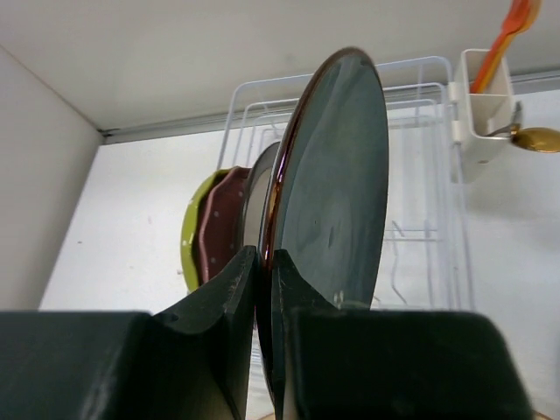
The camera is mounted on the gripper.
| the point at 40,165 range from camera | 0.678m |
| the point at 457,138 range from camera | 0.380m |
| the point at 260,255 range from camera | 0.129m |
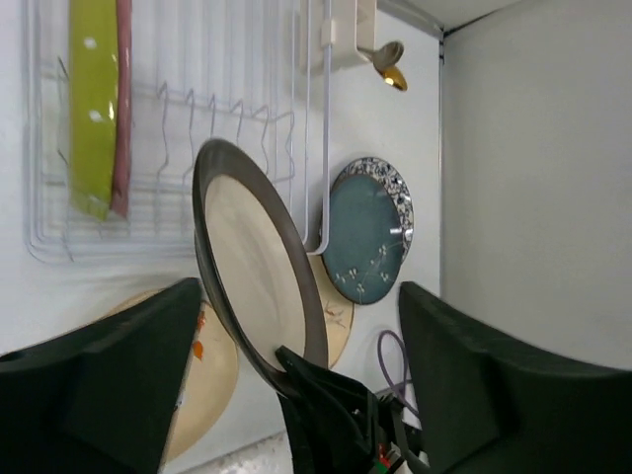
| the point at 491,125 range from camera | 0.807m |
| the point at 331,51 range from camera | 0.470m |
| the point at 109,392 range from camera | 0.088m |
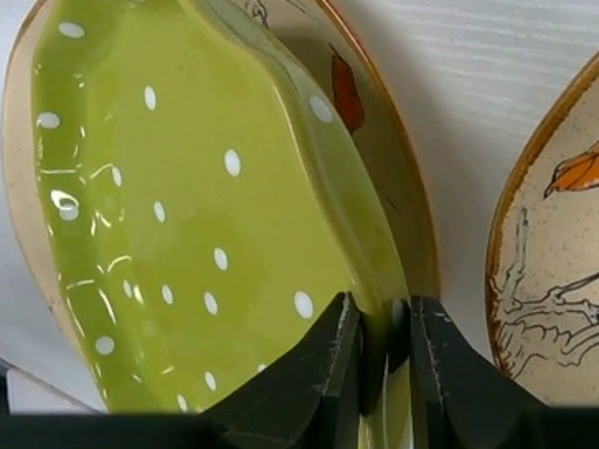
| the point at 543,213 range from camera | 0.175m |
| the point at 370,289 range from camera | 0.134m |
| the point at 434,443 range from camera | 0.065m |
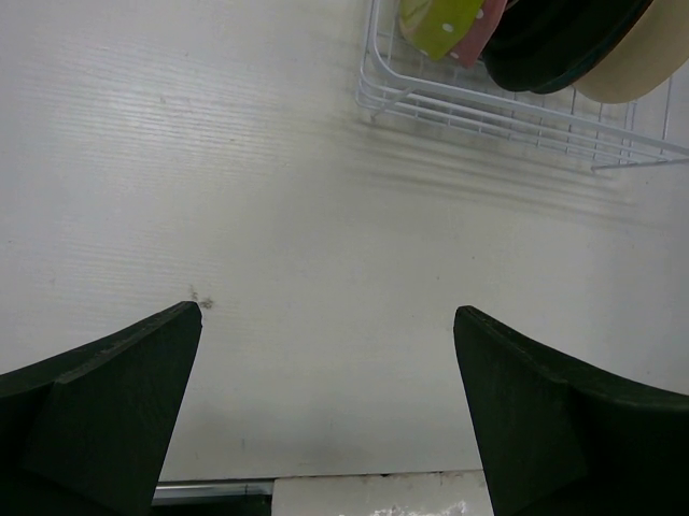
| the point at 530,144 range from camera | 0.394m |
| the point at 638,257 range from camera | 0.423m |
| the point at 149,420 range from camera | 0.112m |
